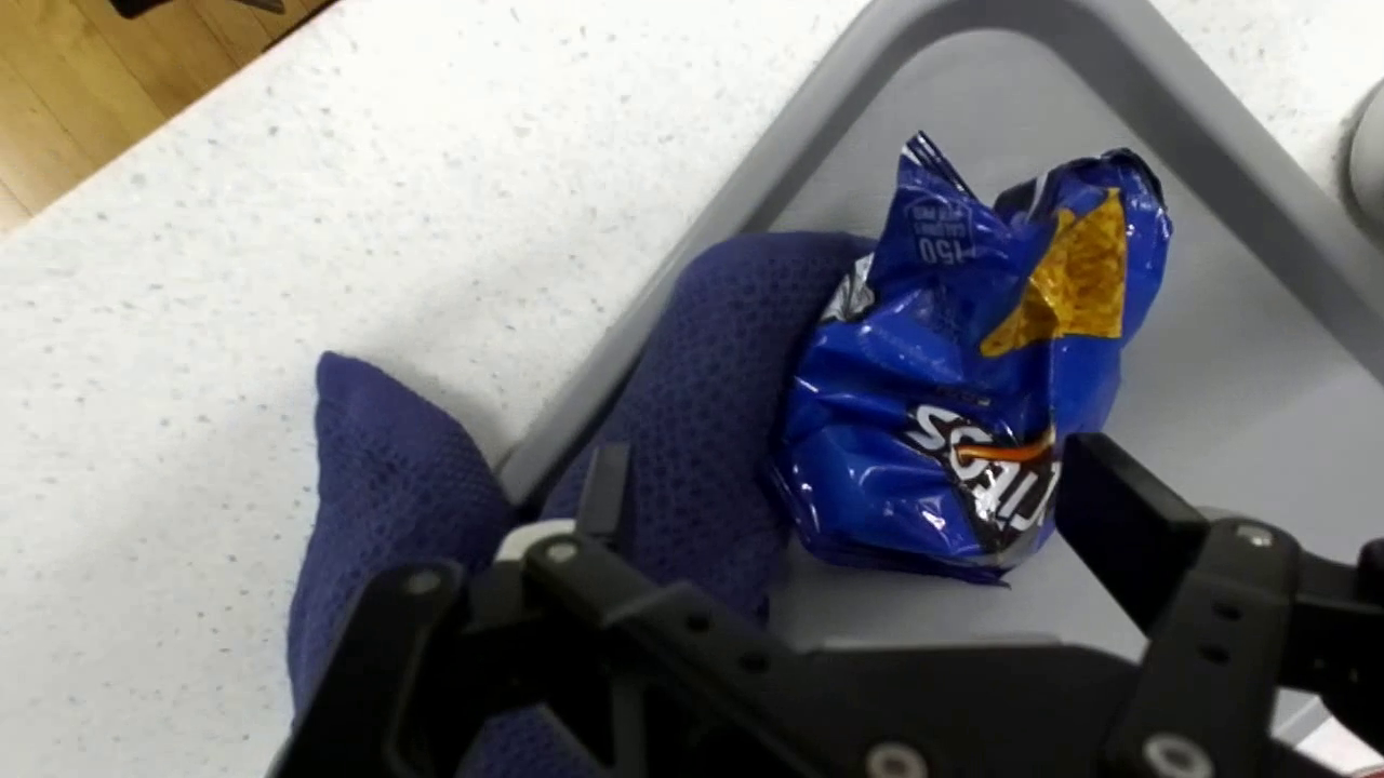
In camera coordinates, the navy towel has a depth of 20.6 cm.
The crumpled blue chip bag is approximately 8.4 cm in width.
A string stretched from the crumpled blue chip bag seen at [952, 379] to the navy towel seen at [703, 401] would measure 6.4 cm.
